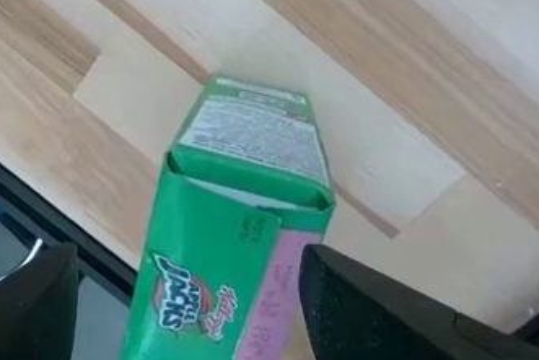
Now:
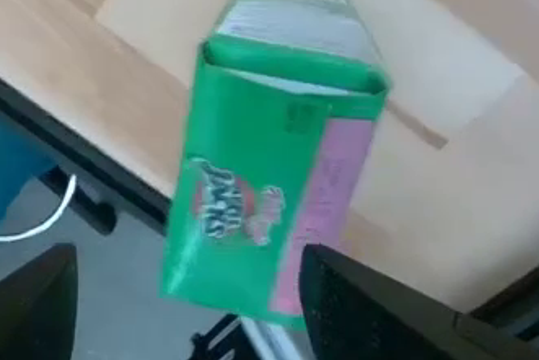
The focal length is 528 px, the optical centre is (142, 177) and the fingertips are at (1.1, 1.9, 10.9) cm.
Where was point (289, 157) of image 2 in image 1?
[242, 262]
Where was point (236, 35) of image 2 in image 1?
[198, 145]
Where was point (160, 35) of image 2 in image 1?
[134, 116]
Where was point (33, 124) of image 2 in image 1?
[5, 190]
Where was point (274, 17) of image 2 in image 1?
[236, 124]
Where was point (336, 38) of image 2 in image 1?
[289, 151]
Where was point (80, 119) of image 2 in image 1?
[53, 189]
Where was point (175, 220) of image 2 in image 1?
[135, 310]
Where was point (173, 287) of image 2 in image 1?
out of view
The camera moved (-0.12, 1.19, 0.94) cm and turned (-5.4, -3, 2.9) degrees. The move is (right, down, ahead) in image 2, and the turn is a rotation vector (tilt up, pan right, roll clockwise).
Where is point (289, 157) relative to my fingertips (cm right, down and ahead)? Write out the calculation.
Same point in image 1: (242, 262)
Lens distortion: small
Without the rotation = (242, 262) rotated by (5.4, 3, -2.9) degrees = (273, 206)
Disparity in y = 206 - 157 = 49 px
Pixels from centre = 206 - 177 = 29 px
Depth = (focal length · move down - pixels from centre · move ahead) / disparity = (528 · 1.19 - 29 · 0.94) / 49 = (628.32 - 27.26) / 49 = 601.06 / 49 = 12.3 cm
Right of the camera = (x - centre x) · depth / focal length = (289 - 142) · 12.3 / 528 = 3.4 cm
Down from the camera = (y - centre y) · depth / focal length = (157 - 177) · 12.3 / 528 = -0.5 cm
Offset = (right, down, depth) - fingertips = (3.4, -0.5, 12.3) - (1.1, 1.9, 10.9) = (2.3, -2.4, 1.4) cm
Between the fingers? no
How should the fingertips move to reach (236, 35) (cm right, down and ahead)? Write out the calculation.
Same point in image 1: (198, 145)
Lens distortion: small
Without the rotation = (198, 145) rotated by (5.4, 3, -2.9) degrees = (224, 91)
Disparity in y = 91 - 35 = 56 px
Pixels from centre = 91 - 177 = -86 px
Depth = (focal length · move down - pixels from centre · move ahead) / disparity = (528 · 1.19 - (-86) · 0.94) / 56 = (628.32 - (-80.84)) / 56 = 709.16 / 56 = 12.7 cm
Right of the camera = (x - centre x) · depth / focal length = (236 - 142) · 12.7 / 528 = 2.3 cm
Down from the camera = (y - centre y) · depth / focal length = (35 - 177) · 12.7 / 528 = -3.4 cm
Offset = (right, down, depth) - fingertips = (2.3, -3.4, 12.7) - (1.1, 1.9, 10.9) = (1.2, -5.3, 1.8) cm
Between the fingers? no
